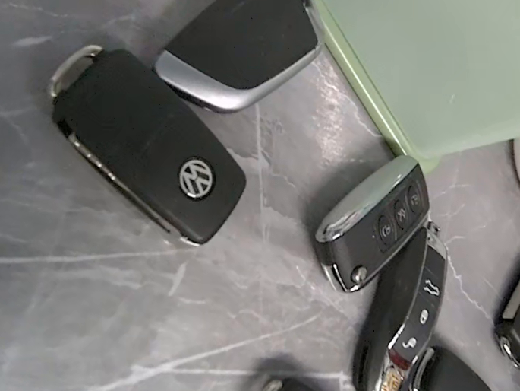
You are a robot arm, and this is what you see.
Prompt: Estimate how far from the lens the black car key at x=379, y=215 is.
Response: 217 millimeters

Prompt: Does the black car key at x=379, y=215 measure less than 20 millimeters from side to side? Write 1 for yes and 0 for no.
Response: 0

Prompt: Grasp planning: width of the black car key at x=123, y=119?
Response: 33 millimeters

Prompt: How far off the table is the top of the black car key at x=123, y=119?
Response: 17 millimeters

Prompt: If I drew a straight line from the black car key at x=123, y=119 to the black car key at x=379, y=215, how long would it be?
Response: 109 millimeters

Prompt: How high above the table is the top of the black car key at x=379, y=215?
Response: 21 millimeters

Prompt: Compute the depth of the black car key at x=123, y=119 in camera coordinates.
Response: 158 millimeters

